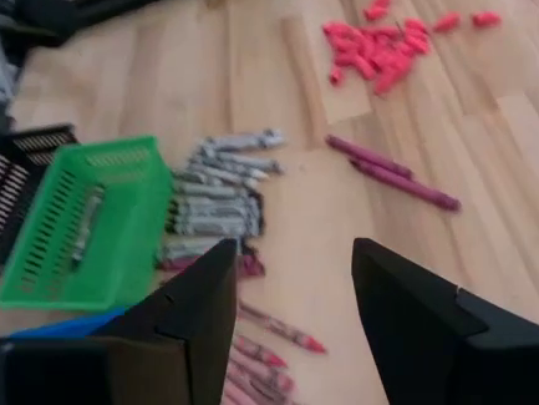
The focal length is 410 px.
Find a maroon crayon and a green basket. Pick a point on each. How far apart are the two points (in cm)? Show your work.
Maroon crayon: pixel (408, 186), depth: about 30.9 cm
Green basket: pixel (121, 166), depth: about 38.7 cm
Difference across the image: about 24.7 cm
Depth difference = 38.7 - 30.9 = 7.8 cm
Distance = sqrt(difference across the image^2 + depth difference^2) = sqrt(24.7^2 + 7.8^2) = 25.9 cm
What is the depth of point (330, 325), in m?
0.279
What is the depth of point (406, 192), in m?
0.313
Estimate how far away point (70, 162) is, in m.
0.386
